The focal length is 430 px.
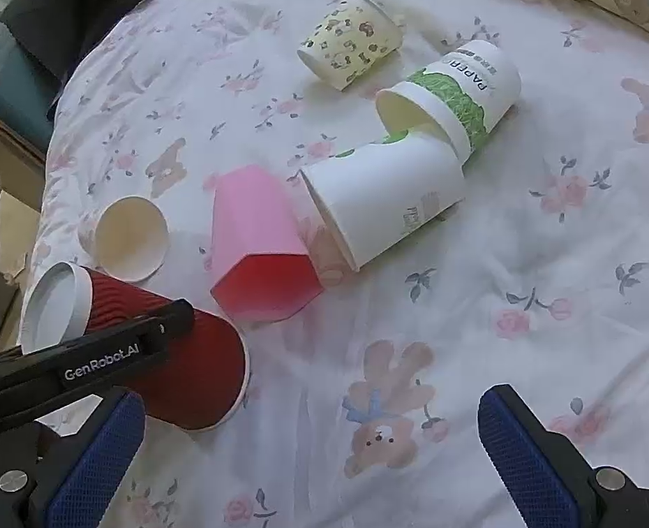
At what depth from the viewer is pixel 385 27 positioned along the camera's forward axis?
319 millimetres

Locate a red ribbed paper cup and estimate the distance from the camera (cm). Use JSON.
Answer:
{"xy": [197, 378], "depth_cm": 23.5}

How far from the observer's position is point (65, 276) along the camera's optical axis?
0.624 feet

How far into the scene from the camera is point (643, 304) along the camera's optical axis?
0.186 m

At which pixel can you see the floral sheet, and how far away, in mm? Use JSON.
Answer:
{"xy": [573, 253], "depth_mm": 219}

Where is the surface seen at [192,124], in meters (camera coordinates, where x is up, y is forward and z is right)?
(0.147, 0.421, -0.137)

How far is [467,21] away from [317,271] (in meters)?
0.251

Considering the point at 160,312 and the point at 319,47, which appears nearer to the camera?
the point at 160,312

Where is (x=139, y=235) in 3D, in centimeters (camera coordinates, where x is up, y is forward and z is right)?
(2.5, 33.6, -15.5)

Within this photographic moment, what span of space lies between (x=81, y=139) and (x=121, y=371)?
1.524ft

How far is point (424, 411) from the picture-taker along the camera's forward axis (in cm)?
21.5

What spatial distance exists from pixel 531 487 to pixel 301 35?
18.07 inches

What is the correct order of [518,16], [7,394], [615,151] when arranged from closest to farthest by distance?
[7,394] → [615,151] → [518,16]

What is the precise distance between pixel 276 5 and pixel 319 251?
1.203ft

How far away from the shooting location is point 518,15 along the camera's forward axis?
11.61 inches

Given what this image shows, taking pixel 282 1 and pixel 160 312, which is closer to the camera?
pixel 160 312

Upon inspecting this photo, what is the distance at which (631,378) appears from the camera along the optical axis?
0.174 metres

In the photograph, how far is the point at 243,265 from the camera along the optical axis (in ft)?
0.781

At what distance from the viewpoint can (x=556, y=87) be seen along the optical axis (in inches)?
10.12
